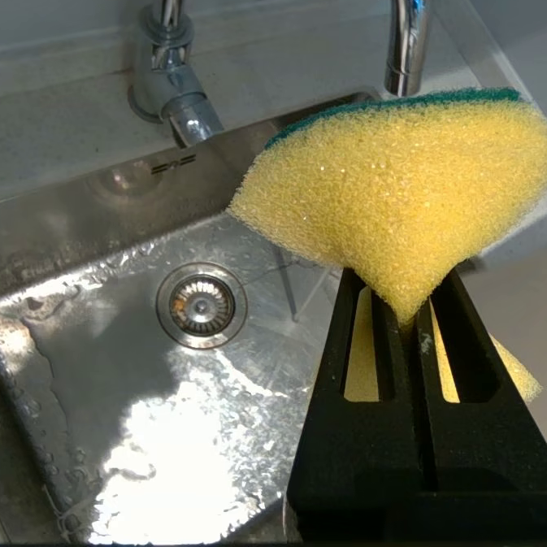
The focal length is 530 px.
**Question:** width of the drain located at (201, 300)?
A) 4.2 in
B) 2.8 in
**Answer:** A)

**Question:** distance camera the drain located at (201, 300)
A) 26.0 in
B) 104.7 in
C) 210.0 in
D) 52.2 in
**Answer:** A)

